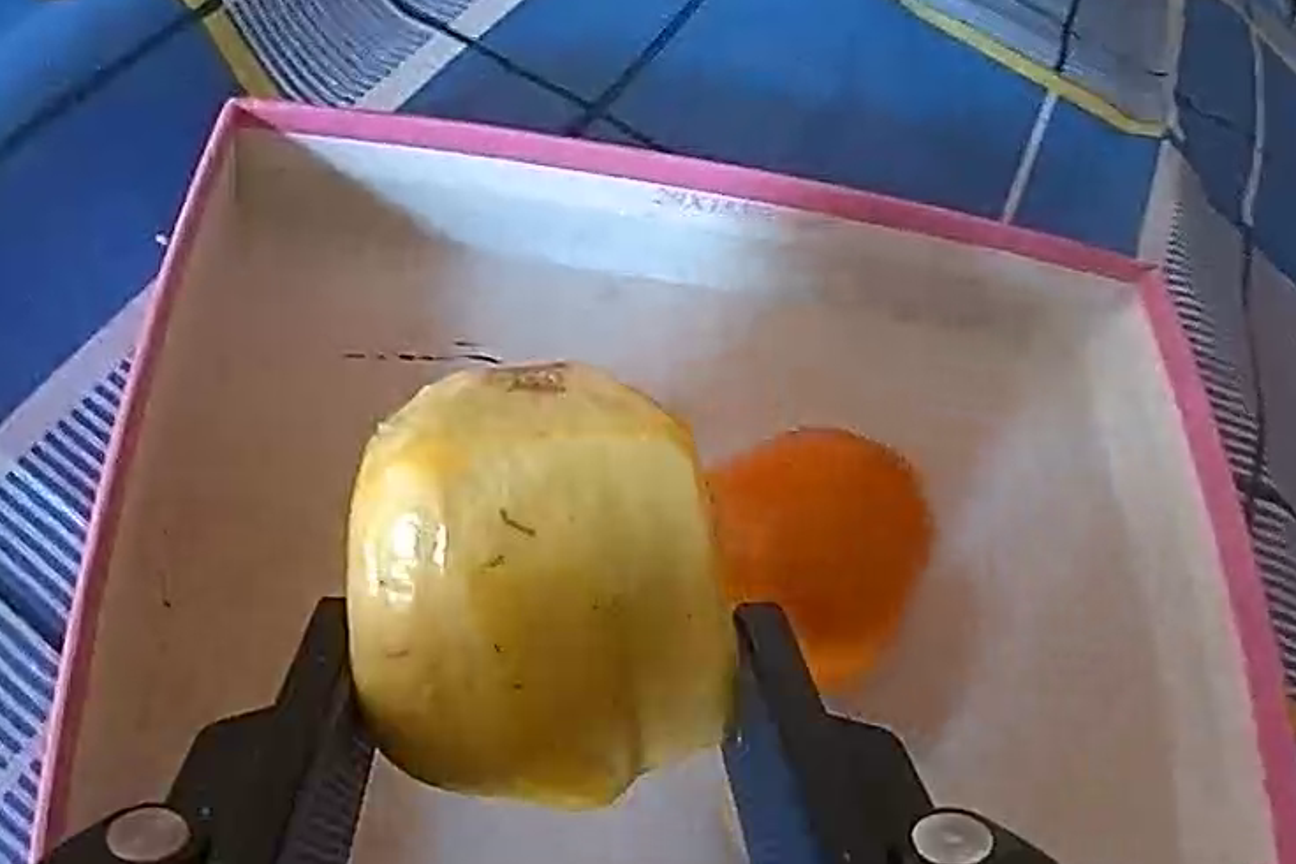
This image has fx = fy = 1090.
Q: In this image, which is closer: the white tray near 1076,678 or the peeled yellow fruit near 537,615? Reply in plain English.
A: Comparing how far the white tray near 1076,678 and the peeled yellow fruit near 537,615 are from the camera, the nearer is the peeled yellow fruit.
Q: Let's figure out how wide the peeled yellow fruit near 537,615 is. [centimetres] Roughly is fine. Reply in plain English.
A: In reality, the peeled yellow fruit near 537,615 is 4 cm wide.
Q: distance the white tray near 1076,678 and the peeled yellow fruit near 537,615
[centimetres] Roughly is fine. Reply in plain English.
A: Measured in 3D, the distance from the white tray near 1076,678 to the peeled yellow fruit near 537,615 is 13 cm.
